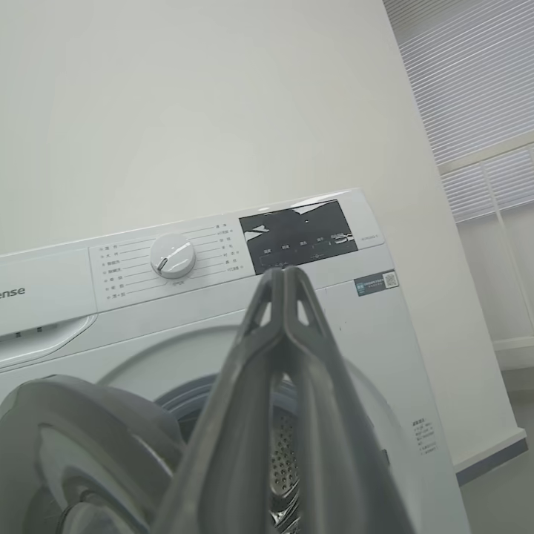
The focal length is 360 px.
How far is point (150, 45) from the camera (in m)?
1.082
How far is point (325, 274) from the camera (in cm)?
49.7
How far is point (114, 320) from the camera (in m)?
0.432
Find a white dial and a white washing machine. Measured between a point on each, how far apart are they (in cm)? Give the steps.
White dial: at (171, 249), depth: about 45.8 cm
White washing machine: at (112, 310), depth: about 43.4 cm
Difference across the image: about 9.7 cm
Depth difference = 45.8 - 43.4 = 2.4 cm
Distance = sqrt(difference across the image^2 + depth difference^2) = sqrt(9.7^2 + 2.4^2) = 10.0 cm
